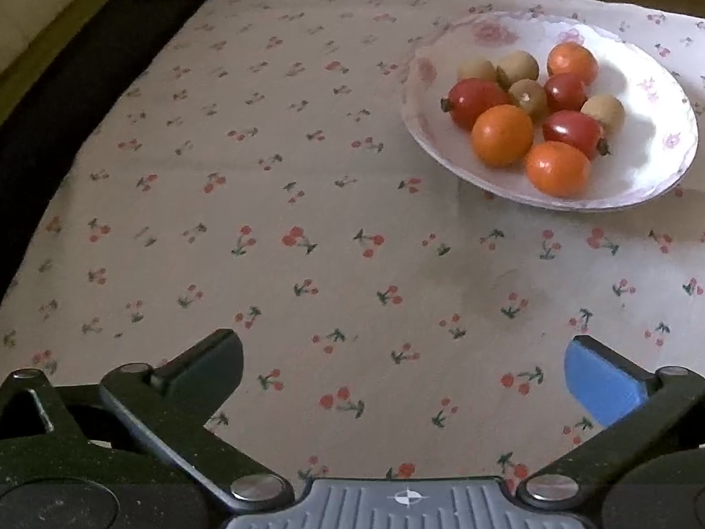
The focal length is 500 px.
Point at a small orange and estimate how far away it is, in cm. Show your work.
Position in the image: (503, 132)
Edge pixels: (471, 136), (533, 136)
Size in the image = 533 - 471 = 62 px
Actual size ≈ 3.4 cm
Distance from the camera = focal length × actual size / size in the image = 500 × 3.4 / 62 = 27.4 cm
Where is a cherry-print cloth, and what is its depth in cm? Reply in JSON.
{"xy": [258, 190], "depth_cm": 27.8}
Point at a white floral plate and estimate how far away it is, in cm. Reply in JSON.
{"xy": [656, 144], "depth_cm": 27.8}
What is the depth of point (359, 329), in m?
0.229
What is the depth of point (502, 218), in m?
0.266
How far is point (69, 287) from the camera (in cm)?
23.2
